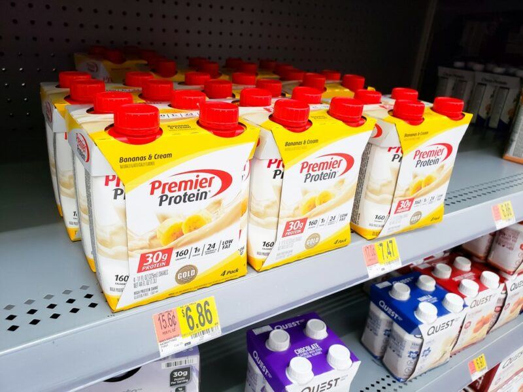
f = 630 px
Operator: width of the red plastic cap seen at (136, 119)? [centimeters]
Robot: 3.1
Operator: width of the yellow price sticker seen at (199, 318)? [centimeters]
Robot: 3.2
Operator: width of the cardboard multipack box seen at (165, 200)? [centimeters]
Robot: 11.2
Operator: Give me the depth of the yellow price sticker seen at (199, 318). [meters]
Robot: 0.486
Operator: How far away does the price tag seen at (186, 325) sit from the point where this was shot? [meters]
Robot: 0.481
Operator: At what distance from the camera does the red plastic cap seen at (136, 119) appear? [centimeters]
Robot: 43.3
